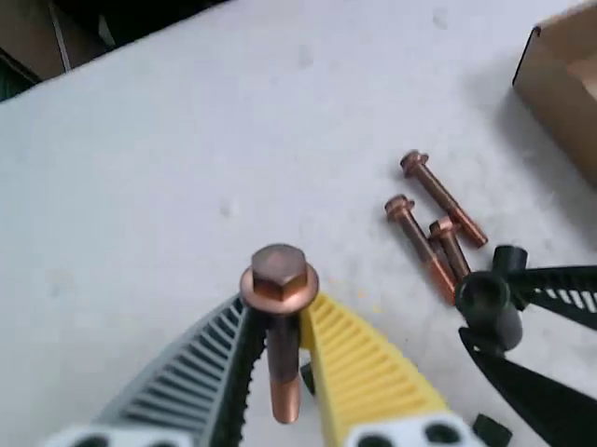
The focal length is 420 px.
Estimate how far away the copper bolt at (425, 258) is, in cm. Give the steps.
Real size ≈ 7.7 cm
Edges: (394, 198), (449, 303)
Apparent size = √((449 − 394)² + (303 − 198)²) = 119 px
Depth = focal length × real size / apparent size = 420 × 7.7 / 119 = 27.2 cm
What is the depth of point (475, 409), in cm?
23.0
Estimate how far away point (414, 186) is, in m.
0.299
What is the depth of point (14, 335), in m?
0.323
